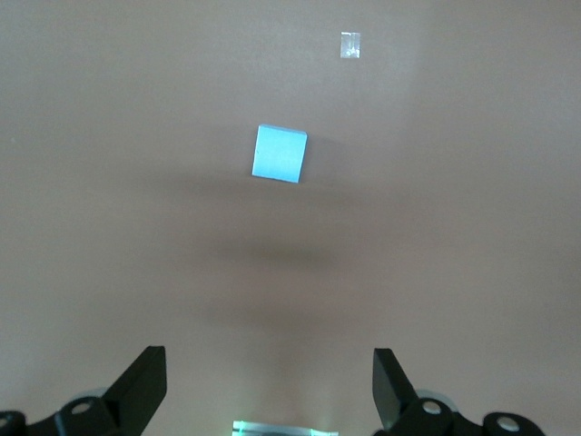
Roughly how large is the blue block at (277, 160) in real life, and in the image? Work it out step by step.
Real size: about 6.4 cm
Opposite edges: (275, 178), (283, 128)
Size in pixels = sqrt((283 - 275)^2 + (178 - 128)^2) = 51 px
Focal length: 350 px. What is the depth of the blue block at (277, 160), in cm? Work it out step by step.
Distance from the camera = focal length * real size / size in pixels = 350 * 6.4 / 51 = 43.9 cm
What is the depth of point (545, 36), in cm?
43.4
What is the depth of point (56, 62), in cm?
44.1
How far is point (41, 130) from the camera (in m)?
0.47
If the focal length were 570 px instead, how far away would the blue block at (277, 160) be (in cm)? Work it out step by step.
Distance from the camera = focal length * real size / size in pixels = 570 * 6.4 / 51 = 71.5 cm
